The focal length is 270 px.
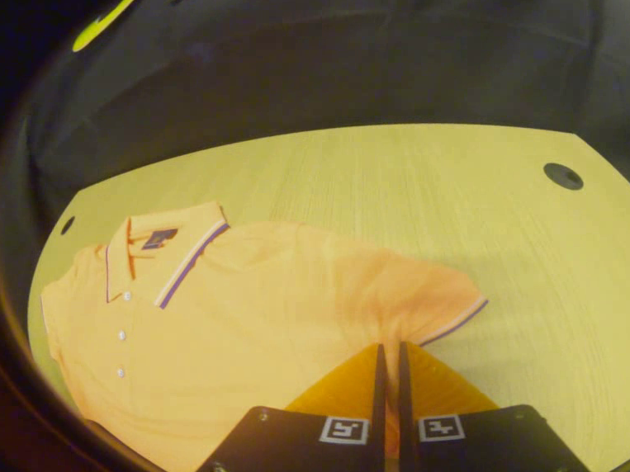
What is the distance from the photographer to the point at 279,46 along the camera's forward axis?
0.907 ft

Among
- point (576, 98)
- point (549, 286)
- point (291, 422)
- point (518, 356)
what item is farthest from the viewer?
point (576, 98)

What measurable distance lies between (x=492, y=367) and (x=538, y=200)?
18.9 centimetres

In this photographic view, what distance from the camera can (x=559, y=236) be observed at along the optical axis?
149 mm

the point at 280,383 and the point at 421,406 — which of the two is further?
the point at 280,383

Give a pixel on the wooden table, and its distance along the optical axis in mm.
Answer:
(520, 277), 138 mm

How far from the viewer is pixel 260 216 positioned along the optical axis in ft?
0.823

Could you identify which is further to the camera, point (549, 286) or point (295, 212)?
point (295, 212)

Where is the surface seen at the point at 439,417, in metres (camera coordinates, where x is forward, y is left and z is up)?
(0.059, -0.034, -0.068)

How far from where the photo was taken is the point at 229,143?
1.356ft

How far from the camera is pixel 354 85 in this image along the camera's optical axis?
315mm

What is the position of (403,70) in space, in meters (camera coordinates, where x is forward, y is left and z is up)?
(0.284, -0.102, 0.260)

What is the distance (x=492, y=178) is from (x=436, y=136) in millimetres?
123

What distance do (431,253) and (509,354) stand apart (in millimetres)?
97

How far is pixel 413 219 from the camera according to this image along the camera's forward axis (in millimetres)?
204

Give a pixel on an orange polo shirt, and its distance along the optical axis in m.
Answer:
(206, 327), 0.176 m

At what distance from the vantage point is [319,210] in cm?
23.8

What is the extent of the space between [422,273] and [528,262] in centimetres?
8.4

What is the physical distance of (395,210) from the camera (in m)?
0.217
